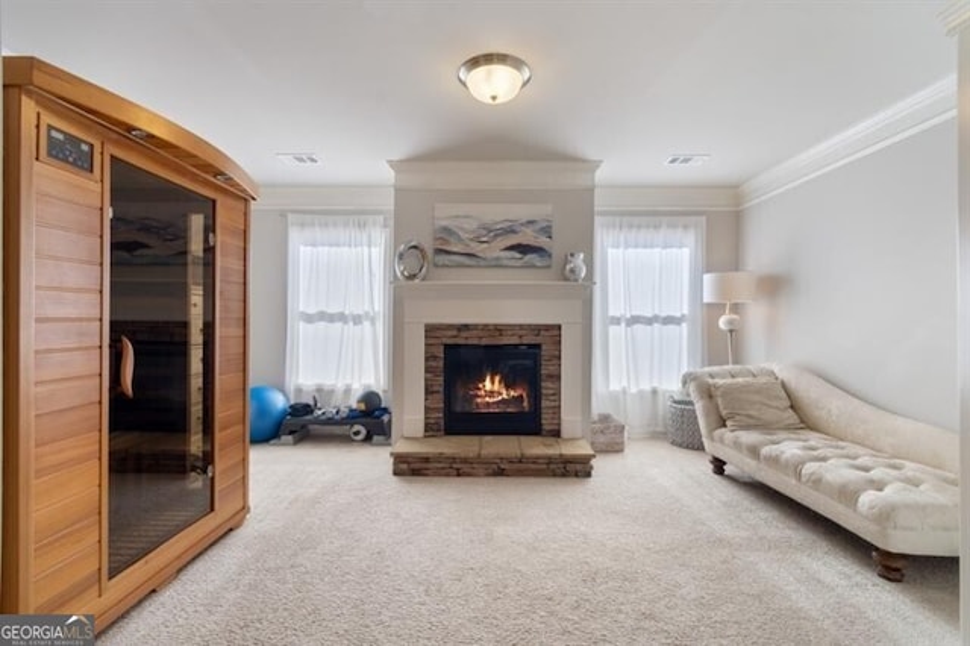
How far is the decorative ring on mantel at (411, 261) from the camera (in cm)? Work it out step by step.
Edges: (411, 241), (411, 281)
Physical size: about 34.9 cm
Size in pixels = 281 - 241 = 40 px
Focal length: about 470 px
Distance from the camera = focal length * physical size / size in pixels = 470 * 34.9 / 40 = 410.1 cm
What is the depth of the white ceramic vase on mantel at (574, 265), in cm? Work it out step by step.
Edges: (575, 252), (575, 282)
Physical size: about 25.7 cm
Size in pixels = 282 - 252 = 30 px
Distance from the camera = focal length * physical size / size in pixels = 470 * 25.7 / 30 = 402.6 cm
